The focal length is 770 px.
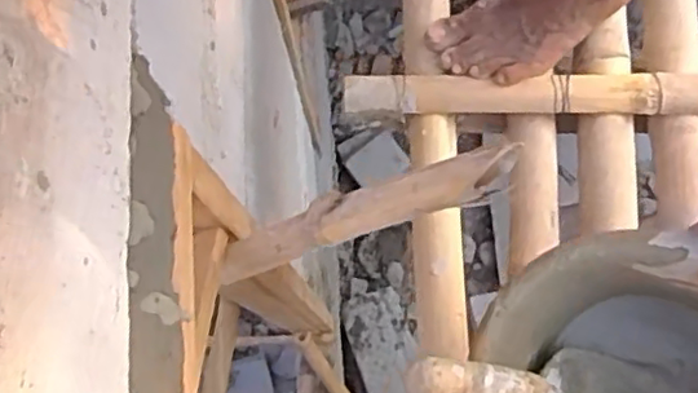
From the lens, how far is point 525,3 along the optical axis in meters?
0.814

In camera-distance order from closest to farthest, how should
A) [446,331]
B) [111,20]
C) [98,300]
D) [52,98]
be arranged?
[52,98] → [98,300] → [111,20] → [446,331]

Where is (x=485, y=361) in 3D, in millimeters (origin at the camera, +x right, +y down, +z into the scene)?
(106, 127, 592)

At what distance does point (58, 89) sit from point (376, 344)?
253.1 centimetres

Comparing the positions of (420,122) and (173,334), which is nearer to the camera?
(173,334)

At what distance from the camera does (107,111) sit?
47.3 centimetres

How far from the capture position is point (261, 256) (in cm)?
69.4

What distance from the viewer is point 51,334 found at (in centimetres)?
37.3

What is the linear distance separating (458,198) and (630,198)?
0.361 meters

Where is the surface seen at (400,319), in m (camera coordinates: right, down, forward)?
(0.194, 0.467, 2.909)

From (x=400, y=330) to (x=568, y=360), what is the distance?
2.295 meters

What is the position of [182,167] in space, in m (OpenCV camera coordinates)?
(-0.122, -0.021, 0.574)

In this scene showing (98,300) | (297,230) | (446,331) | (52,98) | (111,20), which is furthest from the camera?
(446,331)

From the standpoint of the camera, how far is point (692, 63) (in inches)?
32.95

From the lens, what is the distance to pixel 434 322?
0.792 meters

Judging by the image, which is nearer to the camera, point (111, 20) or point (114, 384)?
point (114, 384)

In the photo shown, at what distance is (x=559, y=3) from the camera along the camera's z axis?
0.795 meters

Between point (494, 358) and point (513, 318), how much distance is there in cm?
3.6

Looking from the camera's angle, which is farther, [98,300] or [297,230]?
[297,230]

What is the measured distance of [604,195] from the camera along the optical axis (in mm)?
813

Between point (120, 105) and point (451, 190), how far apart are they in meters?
0.224

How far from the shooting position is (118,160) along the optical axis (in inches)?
19.24

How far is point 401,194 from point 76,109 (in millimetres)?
229
